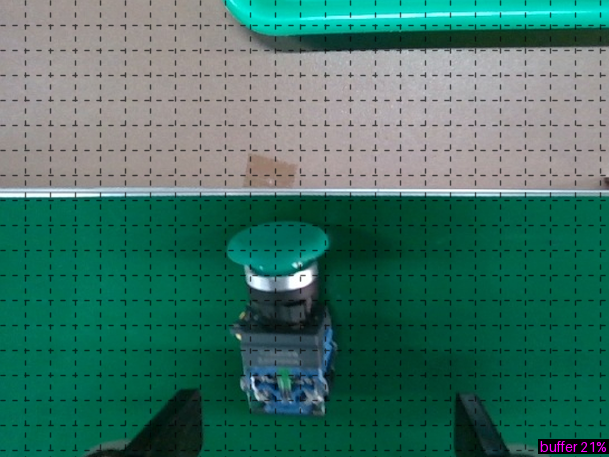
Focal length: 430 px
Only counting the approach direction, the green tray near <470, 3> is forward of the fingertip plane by 3 in.
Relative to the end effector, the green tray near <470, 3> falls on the right.
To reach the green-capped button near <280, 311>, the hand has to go left.
